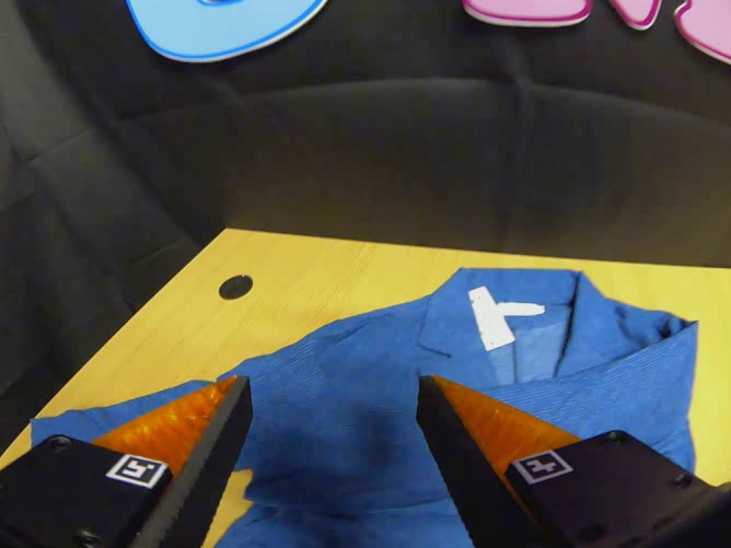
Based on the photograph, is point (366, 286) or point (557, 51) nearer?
point (557, 51)

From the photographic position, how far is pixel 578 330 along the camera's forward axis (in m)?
0.313

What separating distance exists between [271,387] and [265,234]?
0.338 m

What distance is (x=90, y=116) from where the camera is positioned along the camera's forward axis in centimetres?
41.1

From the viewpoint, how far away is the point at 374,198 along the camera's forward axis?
45.3cm

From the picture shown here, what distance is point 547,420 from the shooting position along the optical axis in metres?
0.246

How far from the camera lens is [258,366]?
34.2cm

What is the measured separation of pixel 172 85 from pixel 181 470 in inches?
20.37

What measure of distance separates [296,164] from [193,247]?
0.325 meters

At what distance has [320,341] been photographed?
360 mm

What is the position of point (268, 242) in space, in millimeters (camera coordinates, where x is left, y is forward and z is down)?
(158, 554, -58)

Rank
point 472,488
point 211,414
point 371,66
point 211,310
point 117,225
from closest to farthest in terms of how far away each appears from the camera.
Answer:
point 472,488, point 211,414, point 371,66, point 211,310, point 117,225

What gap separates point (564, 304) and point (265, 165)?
0.440 m

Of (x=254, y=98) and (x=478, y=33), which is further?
(x=254, y=98)

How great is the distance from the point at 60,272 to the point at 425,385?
81.4cm

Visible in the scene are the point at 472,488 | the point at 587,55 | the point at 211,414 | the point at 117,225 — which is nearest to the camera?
the point at 472,488

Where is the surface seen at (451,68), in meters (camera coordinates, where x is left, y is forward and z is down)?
(-0.092, 0.284, -0.226)

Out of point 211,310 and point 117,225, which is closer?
point 211,310

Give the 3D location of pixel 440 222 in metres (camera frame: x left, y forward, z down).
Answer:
(-0.100, 0.449, -0.075)

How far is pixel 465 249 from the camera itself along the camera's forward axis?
46.8cm

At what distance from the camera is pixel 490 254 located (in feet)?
1.493

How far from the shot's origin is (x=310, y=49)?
30.6cm

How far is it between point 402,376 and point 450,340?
2.56 inches
